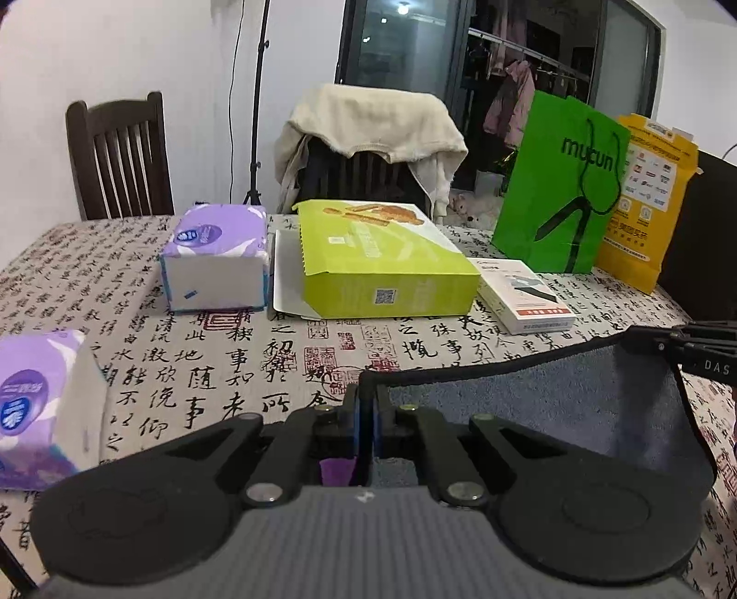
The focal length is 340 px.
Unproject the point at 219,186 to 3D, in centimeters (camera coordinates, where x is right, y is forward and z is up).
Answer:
(-65.6, 137.2, 53.9)

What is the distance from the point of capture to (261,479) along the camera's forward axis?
0.200 ft

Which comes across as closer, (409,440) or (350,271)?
(409,440)

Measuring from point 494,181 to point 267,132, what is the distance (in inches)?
99.49

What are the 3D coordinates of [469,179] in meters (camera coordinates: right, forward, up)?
(1.062, 3.274, 1.311)

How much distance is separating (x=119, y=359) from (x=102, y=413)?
6.1cm

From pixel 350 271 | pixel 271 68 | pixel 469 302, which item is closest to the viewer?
pixel 350 271

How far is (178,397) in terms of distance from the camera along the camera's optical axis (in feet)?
0.705

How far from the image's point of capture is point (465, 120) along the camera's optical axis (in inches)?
109.55

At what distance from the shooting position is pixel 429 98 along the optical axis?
1.083 m

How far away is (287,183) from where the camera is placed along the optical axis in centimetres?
113.0

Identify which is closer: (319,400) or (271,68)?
(319,400)

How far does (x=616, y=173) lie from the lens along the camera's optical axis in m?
0.398

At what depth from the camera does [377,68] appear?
5.028 ft

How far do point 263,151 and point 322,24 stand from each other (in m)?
0.715

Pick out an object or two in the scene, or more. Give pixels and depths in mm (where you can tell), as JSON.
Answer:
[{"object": "white box", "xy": [525, 295], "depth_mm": 360}, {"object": "raised towel", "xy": [530, 406]}]

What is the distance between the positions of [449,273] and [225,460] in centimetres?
27.7

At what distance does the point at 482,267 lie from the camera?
0.403 m
